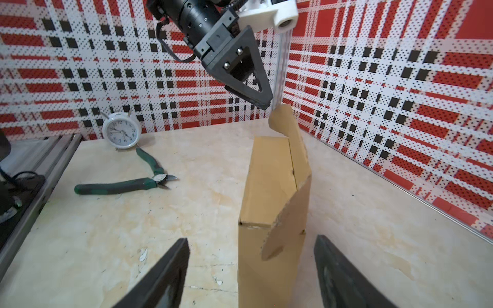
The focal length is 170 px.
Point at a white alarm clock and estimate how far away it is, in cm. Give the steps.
Position in the image: (122, 130)
Endpoints: (120, 112), (123, 148)
Apparent size = √((123 - 120)² + (148 - 112)²) = 36 px
Physical size ≈ 9.0 cm
Distance from the camera = focal length · physical size / apparent size = 170 · 9.0 / 36 = 42.5 cm
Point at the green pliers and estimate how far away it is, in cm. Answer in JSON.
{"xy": [146, 183], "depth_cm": 35.4}
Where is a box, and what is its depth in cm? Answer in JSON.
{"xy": [276, 198], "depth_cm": 15.1}
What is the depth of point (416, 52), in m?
0.40
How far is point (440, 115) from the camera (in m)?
0.38
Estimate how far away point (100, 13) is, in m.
0.45
